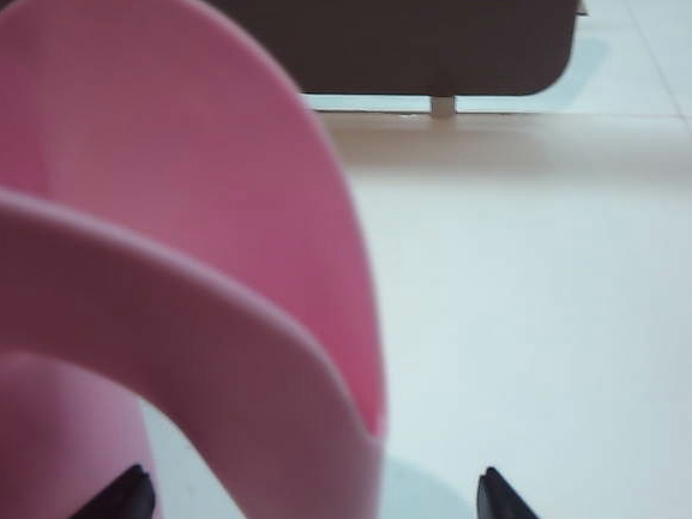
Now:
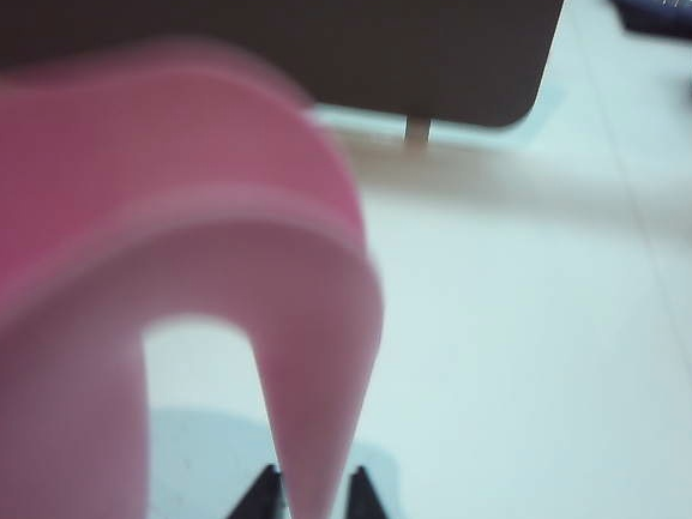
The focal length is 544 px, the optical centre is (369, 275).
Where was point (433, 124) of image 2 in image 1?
[458, 97]
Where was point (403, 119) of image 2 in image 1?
[425, 91]
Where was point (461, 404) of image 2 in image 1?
[509, 408]
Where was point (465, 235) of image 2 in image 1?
[504, 211]
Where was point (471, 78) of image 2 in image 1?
[498, 34]
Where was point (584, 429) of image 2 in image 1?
[666, 431]
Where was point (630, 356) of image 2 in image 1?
out of view
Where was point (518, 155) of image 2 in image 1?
[560, 116]
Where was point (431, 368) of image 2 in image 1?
[470, 367]
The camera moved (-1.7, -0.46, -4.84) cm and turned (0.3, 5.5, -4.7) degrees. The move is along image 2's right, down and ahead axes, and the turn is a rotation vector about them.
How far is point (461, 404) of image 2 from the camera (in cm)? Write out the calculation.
Match in image 1: (509, 408)
Lens distortion: small
Without the rotation = (509, 408) rotated by (-0.3, -5.5, 4.7) degrees = (444, 417)
Parallax in x = 444 - 461 = -17 px
Pixels from centre = 444 - 369 = 75 px
Depth = (focal length * move right - pixels from centre * move ahead) / parallax = (544 * (-1.7) - 75 * (-4.84)) / (-17) = (-924.8 - (-363)) / (-17) = -561.8 / (-17) = 33.0 cm
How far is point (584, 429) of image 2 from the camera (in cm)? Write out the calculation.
Match in image 1: (666, 431)
Lens distortion: small
Without the rotation = (666, 431) rotated by (-0.3, -5.5, 4.7) degrees = (589, 448)
Parallax in y = 448 - 429 = 19 px
Pixels from centre = 448 - 275 = 173 px
Depth = (focal length * move down - pixels from centre * move ahead) / parallax = (544 * (-0.46) - 173 * (-4.84)) / 19 = (-250.24 - (-837.32)) / 19 = 587.08 / 19 = 30.9 cm
